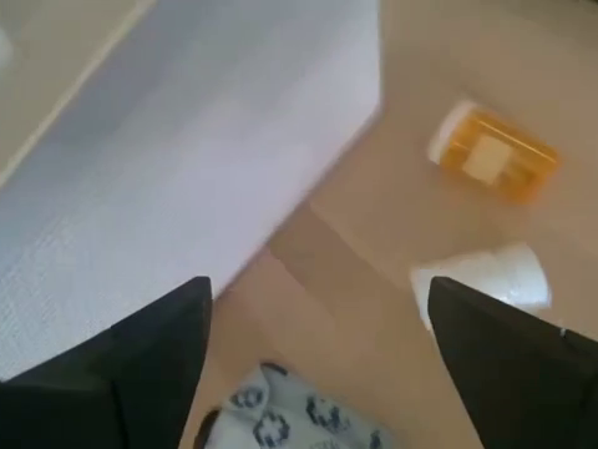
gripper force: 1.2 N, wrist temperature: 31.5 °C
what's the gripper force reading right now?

the gripper force is 1.2 N.

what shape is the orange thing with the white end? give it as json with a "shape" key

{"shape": "cylinder"}

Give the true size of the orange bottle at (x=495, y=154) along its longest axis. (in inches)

3 inches

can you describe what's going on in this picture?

a gripper with two dark fingers is looking down at a light brown surface, and the picture is a bit blurry. there's an orange container with a white end, a white rounded object partly behind a finger, and some pale patterned material near the bottom. a big whitish panel or box fills much of the left side.

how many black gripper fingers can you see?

two

